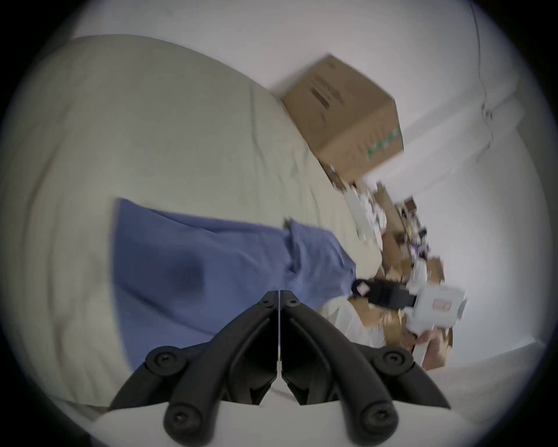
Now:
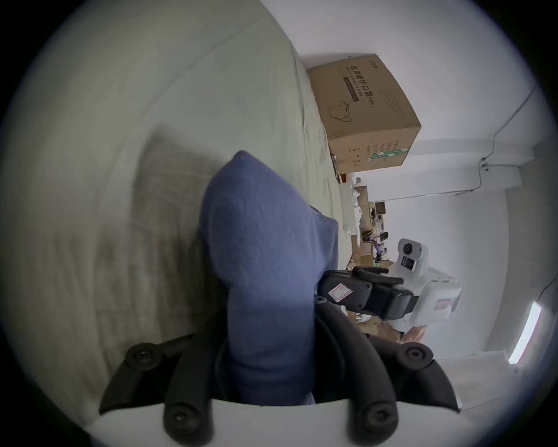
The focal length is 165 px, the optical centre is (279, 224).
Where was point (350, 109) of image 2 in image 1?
[325, 116]
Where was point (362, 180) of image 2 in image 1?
[382, 183]
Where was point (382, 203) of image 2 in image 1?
[411, 199]
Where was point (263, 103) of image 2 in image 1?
[190, 153]
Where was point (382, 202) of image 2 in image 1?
[410, 198]
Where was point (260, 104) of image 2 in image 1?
[186, 155]
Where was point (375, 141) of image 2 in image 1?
[361, 137]
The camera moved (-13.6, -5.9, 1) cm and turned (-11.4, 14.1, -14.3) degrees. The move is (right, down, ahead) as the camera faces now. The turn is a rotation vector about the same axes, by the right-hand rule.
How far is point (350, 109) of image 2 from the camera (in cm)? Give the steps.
In image 1: (325, 116)
Lens distortion: too large to triangulate
Estimated depth ≈ 64.1 cm
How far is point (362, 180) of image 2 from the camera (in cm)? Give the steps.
In image 1: (382, 183)
Lens distortion: too large to triangulate
Estimated depth ≈ 269.8 cm
